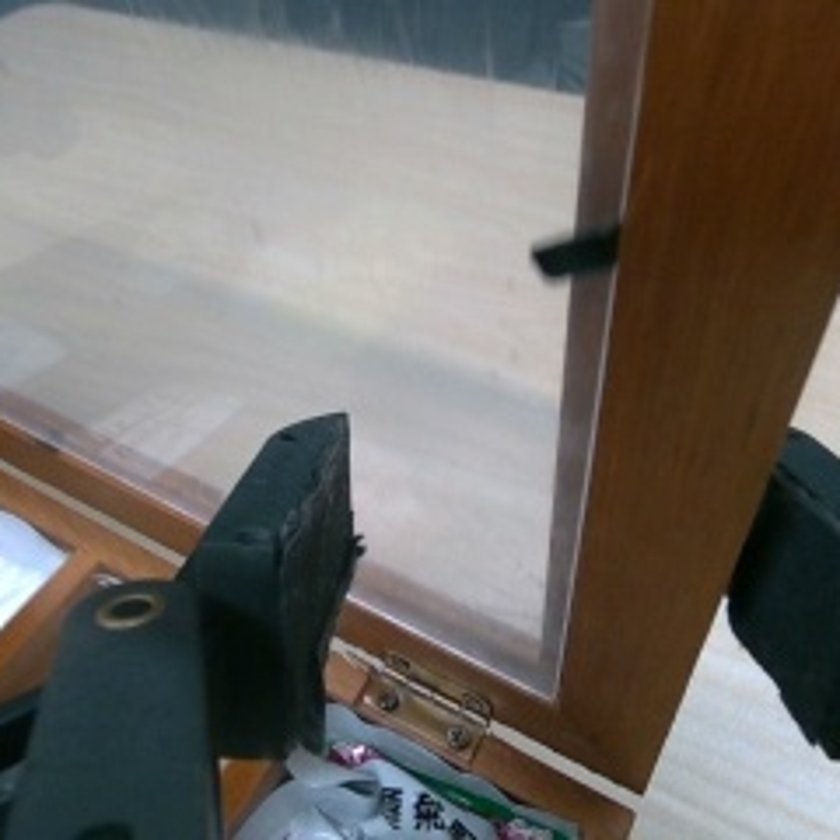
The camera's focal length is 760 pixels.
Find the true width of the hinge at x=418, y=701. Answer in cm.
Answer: 1.3 centimetres
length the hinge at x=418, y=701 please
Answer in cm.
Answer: 2.5 centimetres
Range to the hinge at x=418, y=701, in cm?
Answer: 14.8 centimetres
